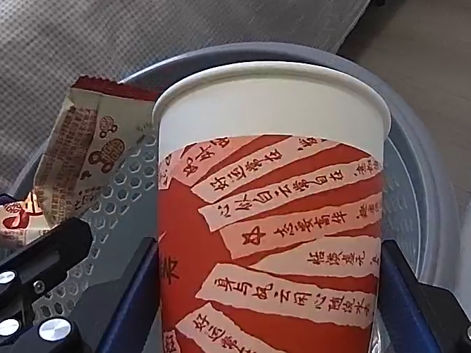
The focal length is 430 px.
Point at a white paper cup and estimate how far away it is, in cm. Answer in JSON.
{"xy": [269, 151], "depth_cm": 9.4}
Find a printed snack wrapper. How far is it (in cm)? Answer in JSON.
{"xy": [101, 122], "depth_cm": 16.1}
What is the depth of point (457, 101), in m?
0.783
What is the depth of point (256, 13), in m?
0.618
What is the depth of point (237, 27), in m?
0.601
